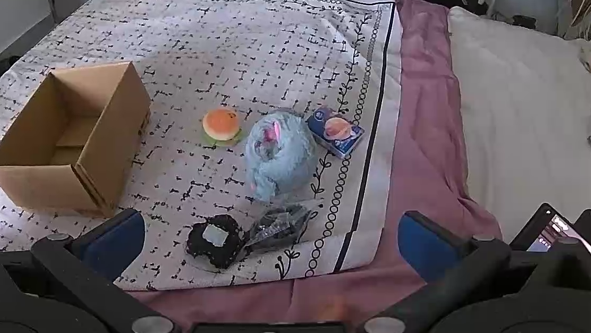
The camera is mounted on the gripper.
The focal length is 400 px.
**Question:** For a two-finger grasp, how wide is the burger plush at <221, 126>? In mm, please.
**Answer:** About 48 millimetres.

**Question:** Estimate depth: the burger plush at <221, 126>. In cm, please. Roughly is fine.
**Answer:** About 51 centimetres.

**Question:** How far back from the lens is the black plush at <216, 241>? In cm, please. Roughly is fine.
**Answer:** About 39 centimetres.

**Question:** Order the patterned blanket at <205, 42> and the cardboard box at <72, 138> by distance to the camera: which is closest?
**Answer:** The cardboard box.

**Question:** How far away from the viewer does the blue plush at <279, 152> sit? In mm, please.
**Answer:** About 444 millimetres.

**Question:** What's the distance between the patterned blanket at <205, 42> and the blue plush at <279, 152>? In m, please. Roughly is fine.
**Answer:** About 0.37 metres.

